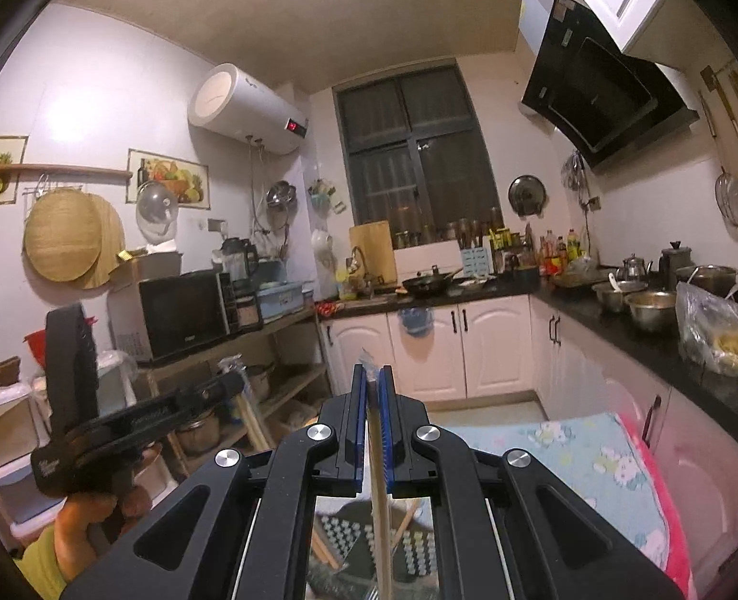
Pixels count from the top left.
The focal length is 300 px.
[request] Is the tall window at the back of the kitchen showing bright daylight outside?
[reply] No, the window panes look dark.
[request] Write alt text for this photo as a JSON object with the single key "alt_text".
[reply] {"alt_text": "A kitchen with white cupboards, dark countertops, a microwave on a shelf and a black range hood, seen past the dark jaws of a gripper in the foreground."}
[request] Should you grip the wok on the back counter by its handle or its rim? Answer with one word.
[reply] Handle
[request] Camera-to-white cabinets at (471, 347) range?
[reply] Roughly 159cm.
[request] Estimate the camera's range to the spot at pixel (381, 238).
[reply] Approximately 219cm.
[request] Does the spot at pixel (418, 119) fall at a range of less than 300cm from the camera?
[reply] yes
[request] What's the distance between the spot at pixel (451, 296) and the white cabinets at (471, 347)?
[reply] ~32cm
